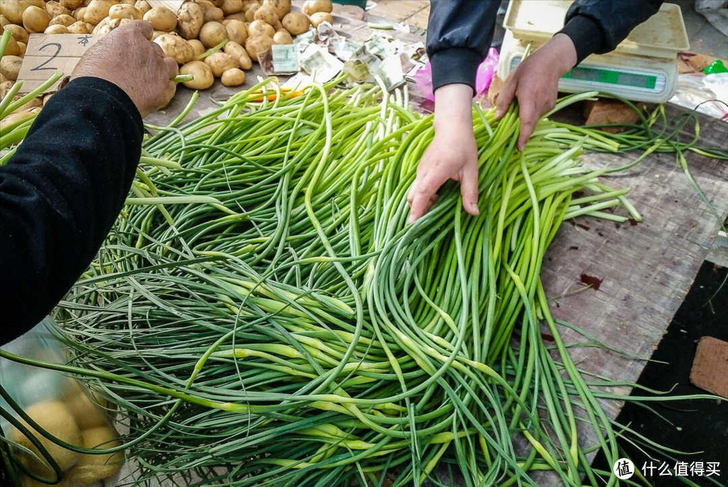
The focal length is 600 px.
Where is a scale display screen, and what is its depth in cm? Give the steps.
Pixel: (612, 77)
Opposite edges: (566, 73), (656, 82)
Apparent size = sqrt((656 - 566)^2 + (82 - 73)^2) = 90 px
True size: about 16.5 cm
Depth = focal length * true size / apparent size = 600 * 16.5 / 90 = 110.0 cm
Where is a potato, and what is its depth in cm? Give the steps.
Pixel: (56, 428)
Opposite edges: (45, 474), (54, 401)
Apparent size = sqrt((54 - 45)^2 + (474 - 401)^2) = 74 px
True size: about 8.5 cm
Depth = focal length * true size / apparent size = 600 * 8.5 / 74 = 68.9 cm
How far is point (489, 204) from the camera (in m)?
0.90
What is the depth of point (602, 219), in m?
1.01
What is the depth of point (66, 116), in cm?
58.8
